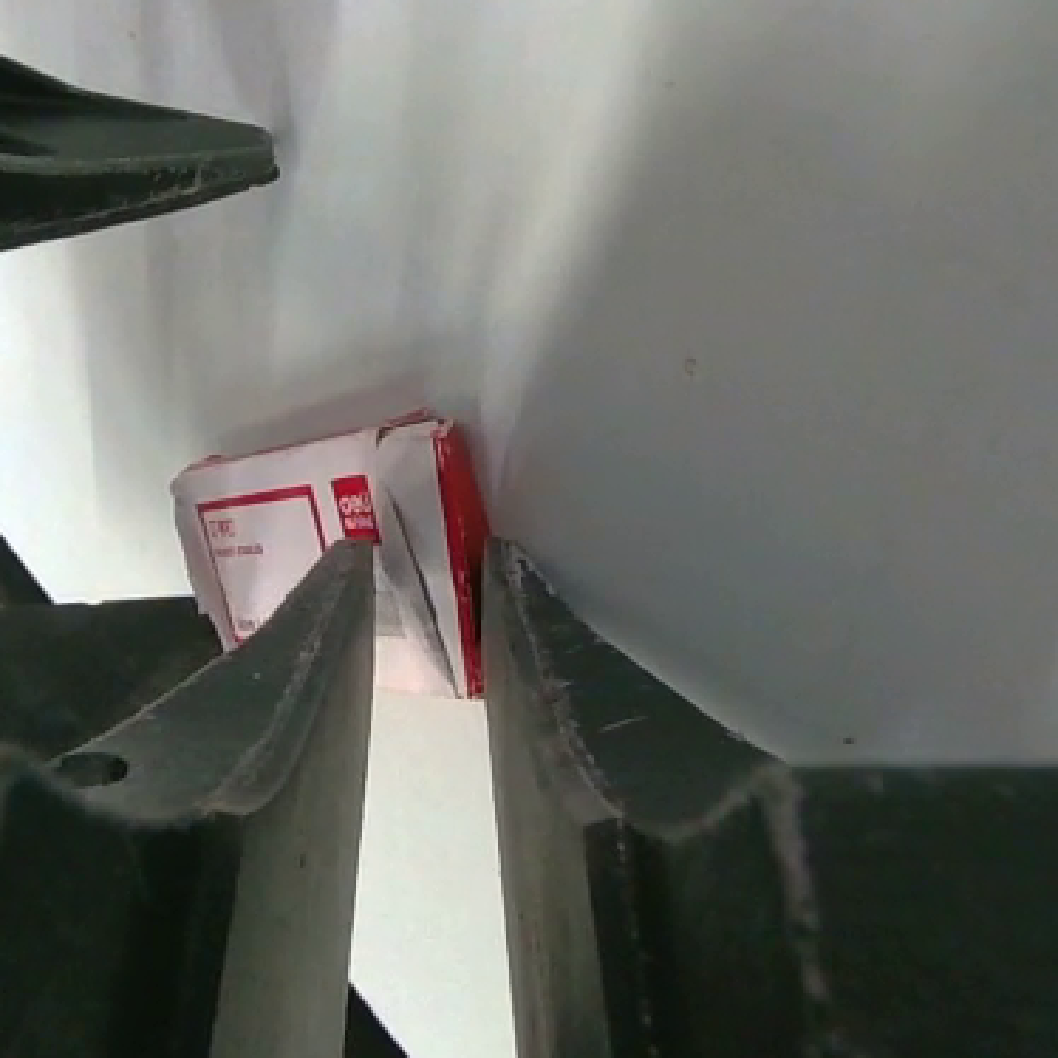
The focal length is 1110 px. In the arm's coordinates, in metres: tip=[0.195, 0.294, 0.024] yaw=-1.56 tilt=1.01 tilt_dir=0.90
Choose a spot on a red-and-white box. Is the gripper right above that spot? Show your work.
Red-and-white box: at (397, 485)
Going straight down, the gripper lands at: (428, 560)
Offset right in the image ≈ -0.006 m
Offset up in the image ≈ 0.009 m
Image right, in the arm's axes = (cos(yaw), sin(yaw)) = (cos(-1.56), sin(-1.56)) = (0.011, -1.000)
Image up, in the arm's axes = (-sin(yaw), cos(yaw)) = (1.000, 0.011)
Move = offset right · image right + offset up · image up = -0.006 · (0.011, -1.000) + 0.009 · (1.000, 0.011) = (0.009, 0.006) m
Goal = tip + move = (0.195, 0.294) + (0.009, 0.006) = (0.204, 0.300) m
Distance to move = √(0.009² + 0.006²) = 0.011 m
Lined up (within 0.02 m)? 0.011 < 0.02, so yes
